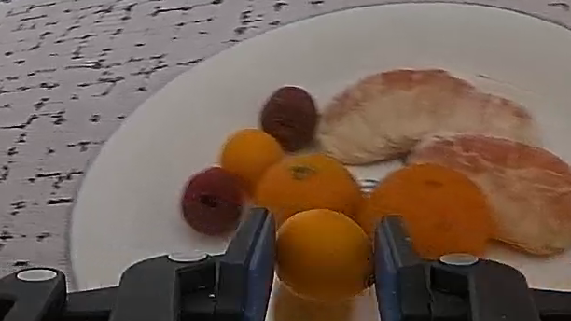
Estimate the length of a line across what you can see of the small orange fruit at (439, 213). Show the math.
Real size ≈ 3.8 cm
Edges: (377, 186), (492, 237)
Apparent size = √((492 - 377)² + (237 - 186)²) = 126 px
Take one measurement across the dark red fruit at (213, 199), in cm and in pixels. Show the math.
Real size ≈ 2.4 cm
Edges: (198, 232), (227, 173)
Apparent size = √((227 - 198)² + (232 - 173)²) = 66 px
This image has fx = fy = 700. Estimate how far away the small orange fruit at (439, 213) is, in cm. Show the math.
Distance from the camera = focal length × real size / apparent size = 700 × 3.8 / 126 = 21.1 cm
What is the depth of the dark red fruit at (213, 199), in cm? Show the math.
Distance from the camera = focal length × real size / apparent size = 700 × 2.4 / 66 = 25.5 cm
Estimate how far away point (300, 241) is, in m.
0.13
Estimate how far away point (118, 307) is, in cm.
7.9
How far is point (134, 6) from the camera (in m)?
0.46
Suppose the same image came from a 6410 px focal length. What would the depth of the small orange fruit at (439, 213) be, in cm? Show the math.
Distance from the camera = focal length × real size / apparent size = 6410 × 3.8 / 126 = 193.3 cm
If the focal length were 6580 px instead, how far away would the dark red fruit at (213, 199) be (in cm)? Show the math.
Distance from the camera = focal length × real size / apparent size = 6580 × 2.4 / 66 = 239.3 cm
